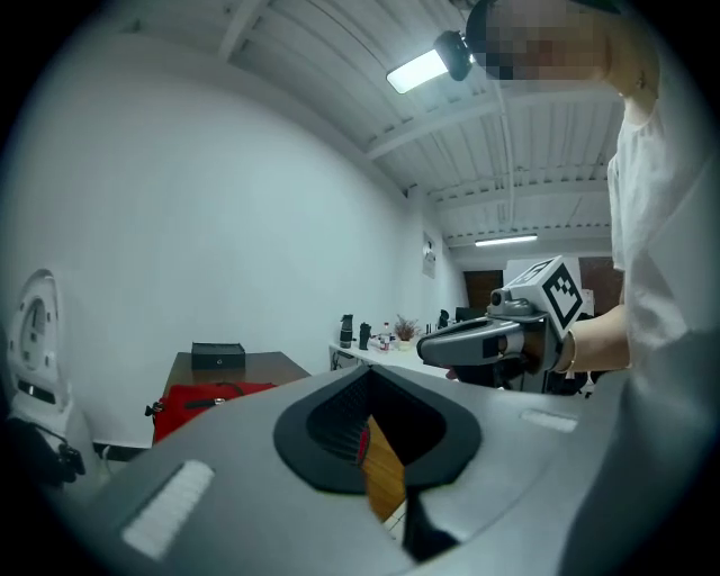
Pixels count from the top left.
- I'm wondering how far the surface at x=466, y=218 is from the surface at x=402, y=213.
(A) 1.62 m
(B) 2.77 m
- A
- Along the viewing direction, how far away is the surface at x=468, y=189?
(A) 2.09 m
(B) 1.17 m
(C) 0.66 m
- A
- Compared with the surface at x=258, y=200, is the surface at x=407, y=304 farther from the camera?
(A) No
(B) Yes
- B
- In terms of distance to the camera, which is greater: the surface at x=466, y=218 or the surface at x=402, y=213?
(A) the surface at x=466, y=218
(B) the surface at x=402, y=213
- A
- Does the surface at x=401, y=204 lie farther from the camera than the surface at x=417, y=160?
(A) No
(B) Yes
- B
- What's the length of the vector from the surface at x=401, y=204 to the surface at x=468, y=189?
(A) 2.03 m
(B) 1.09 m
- B
